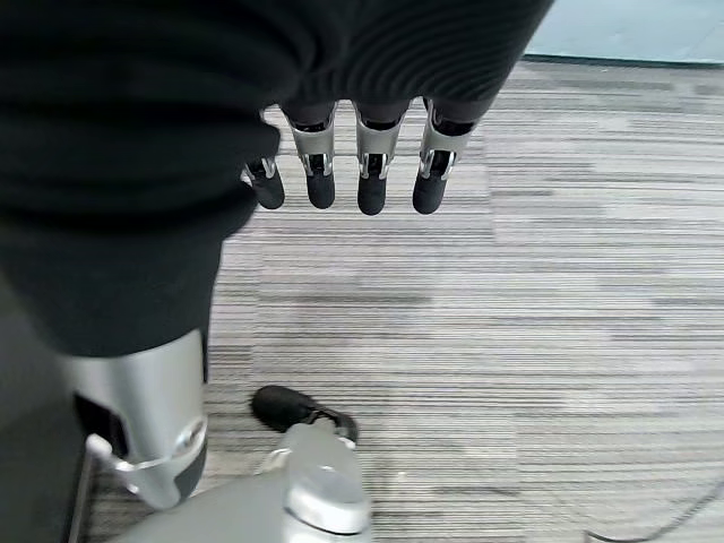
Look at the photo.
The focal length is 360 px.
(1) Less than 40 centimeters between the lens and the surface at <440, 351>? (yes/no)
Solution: no
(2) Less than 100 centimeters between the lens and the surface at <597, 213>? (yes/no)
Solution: yes
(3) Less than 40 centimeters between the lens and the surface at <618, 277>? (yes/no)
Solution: no
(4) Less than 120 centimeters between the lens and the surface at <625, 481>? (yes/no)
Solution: yes
